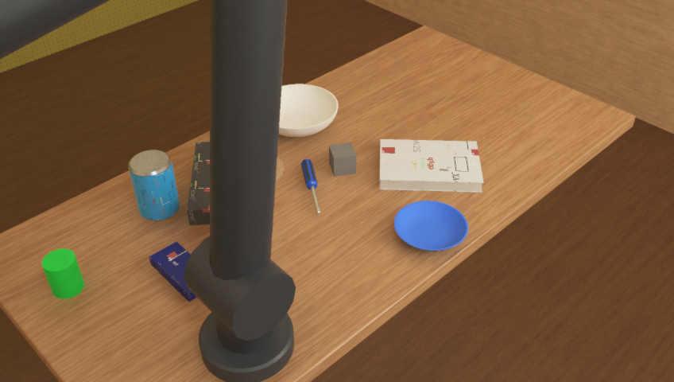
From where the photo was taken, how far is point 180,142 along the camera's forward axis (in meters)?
3.10

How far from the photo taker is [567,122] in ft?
5.00

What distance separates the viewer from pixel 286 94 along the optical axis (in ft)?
5.12

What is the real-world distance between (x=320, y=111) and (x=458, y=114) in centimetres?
29.8

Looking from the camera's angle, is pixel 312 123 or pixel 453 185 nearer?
pixel 453 185

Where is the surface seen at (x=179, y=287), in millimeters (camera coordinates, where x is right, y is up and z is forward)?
(-253, -155, 1143)

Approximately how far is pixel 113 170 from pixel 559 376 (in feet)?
6.21

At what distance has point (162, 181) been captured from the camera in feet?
4.06

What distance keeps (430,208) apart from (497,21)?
250.6 cm

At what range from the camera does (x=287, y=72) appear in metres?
3.56

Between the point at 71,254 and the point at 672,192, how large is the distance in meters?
2.43

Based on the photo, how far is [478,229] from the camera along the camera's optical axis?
126.7 centimetres

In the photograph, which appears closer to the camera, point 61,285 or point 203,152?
point 61,285

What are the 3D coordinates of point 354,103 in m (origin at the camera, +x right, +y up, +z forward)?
(0.040, 0.193, 1.586)

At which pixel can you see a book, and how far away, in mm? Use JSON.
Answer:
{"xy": [430, 165], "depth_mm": 1372}

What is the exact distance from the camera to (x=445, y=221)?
1.27m

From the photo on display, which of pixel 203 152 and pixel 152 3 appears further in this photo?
pixel 152 3

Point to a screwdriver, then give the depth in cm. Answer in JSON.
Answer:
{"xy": [311, 181], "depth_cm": 134.2}

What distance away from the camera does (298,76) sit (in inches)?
138.54
